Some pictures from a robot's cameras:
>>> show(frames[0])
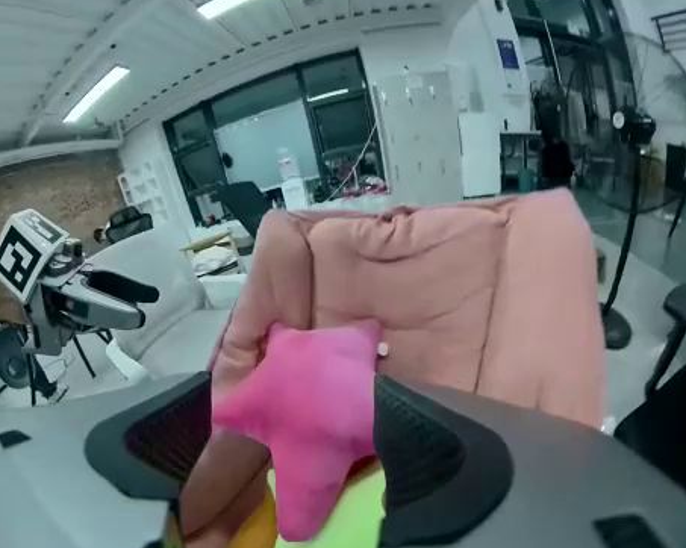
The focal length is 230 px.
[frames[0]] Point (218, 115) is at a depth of 2.86 m.
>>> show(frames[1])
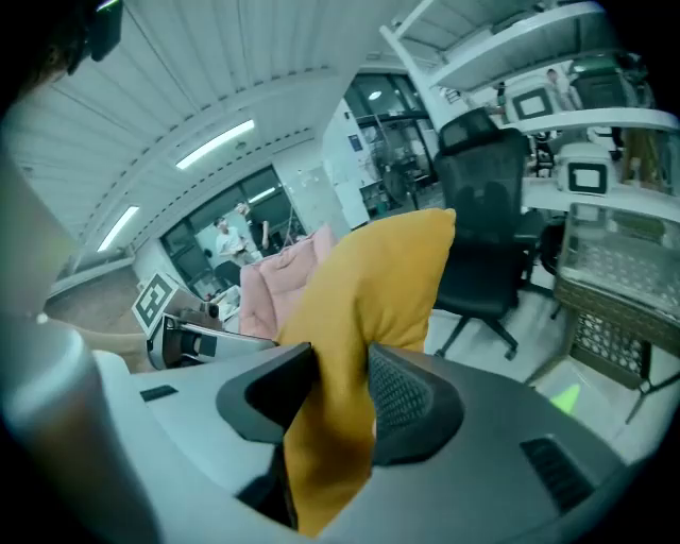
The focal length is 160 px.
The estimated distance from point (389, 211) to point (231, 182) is 3.68 m.
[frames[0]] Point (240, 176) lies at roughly 3.33 m from the camera.
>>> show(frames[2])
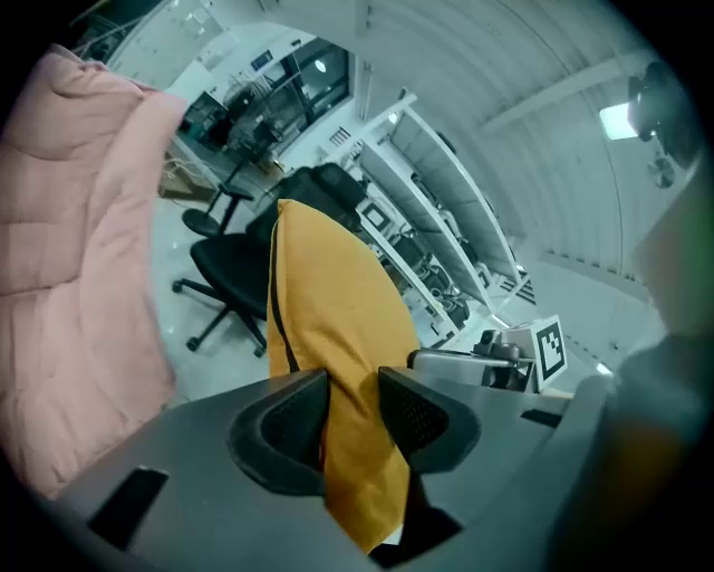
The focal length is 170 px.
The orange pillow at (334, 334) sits 0.10 m from the camera.
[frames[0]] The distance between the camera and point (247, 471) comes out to 0.33 m.
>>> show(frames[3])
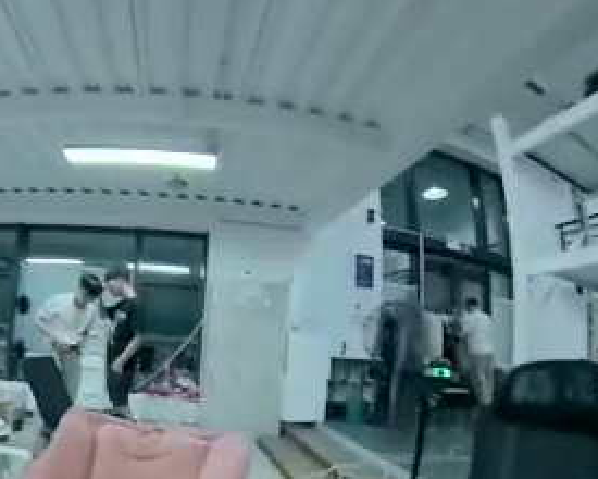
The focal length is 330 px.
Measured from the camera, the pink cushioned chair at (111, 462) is 0.69 m away.
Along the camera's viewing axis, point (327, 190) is 3.84 m out.
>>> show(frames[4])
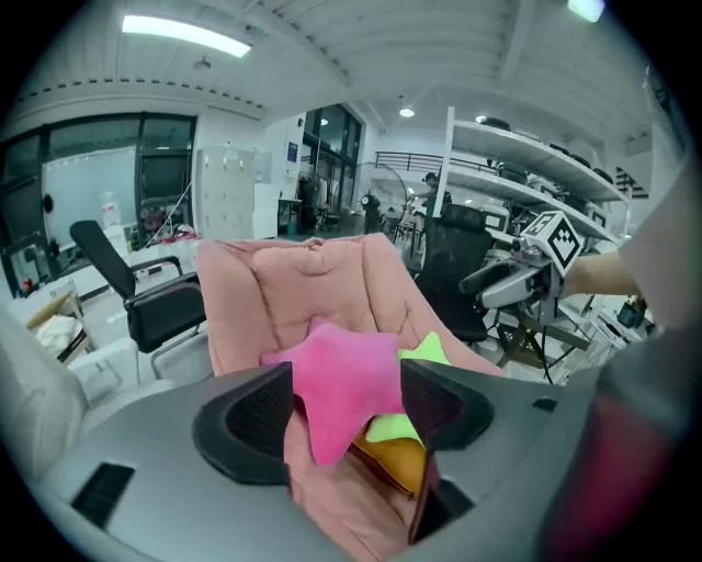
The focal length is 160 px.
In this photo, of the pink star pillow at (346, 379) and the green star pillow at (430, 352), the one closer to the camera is the pink star pillow.
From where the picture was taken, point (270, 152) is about 2.62 m away.
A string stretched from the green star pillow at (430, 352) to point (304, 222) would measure 4.11 m.
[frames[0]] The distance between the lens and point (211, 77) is 2.31 m.
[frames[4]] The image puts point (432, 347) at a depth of 0.46 m.
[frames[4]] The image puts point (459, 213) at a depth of 1.03 m.
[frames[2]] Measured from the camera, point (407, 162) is 1.42 m away.
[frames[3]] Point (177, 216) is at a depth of 3.90 m.
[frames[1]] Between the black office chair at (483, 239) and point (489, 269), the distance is 0.22 m.
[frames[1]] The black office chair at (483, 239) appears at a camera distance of 0.68 m.
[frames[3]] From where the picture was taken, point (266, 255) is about 4.13 m away.
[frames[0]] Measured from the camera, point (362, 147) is 3.11 m away.
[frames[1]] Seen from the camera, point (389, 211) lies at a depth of 3.51 m.
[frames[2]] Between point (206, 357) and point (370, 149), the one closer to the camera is point (206, 357).
